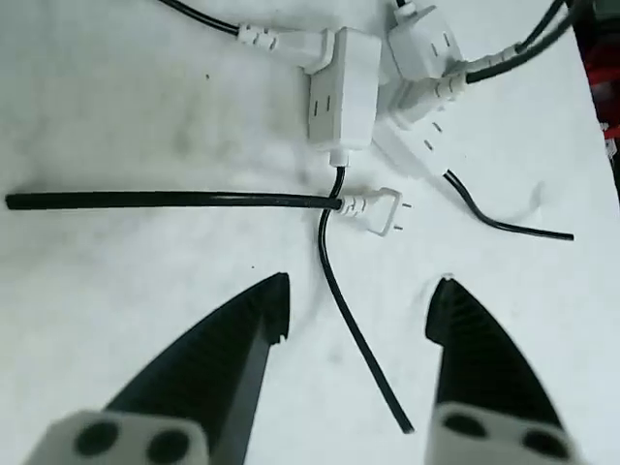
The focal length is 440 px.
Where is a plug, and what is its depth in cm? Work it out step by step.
Position in the image: (373, 208)
Opposite edges: (366, 229), (382, 188)
Size in pixels = √((382 − 366)² + (229 − 188)²) = 44 px
Real size ≈ 2.3 cm
Distance from the camera = focal length × real size ÷ size in pixels = 440 × 2.3 ÷ 44 = 23.0 cm
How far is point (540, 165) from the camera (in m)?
0.343
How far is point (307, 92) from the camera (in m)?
0.211
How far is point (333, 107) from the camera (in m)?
0.186
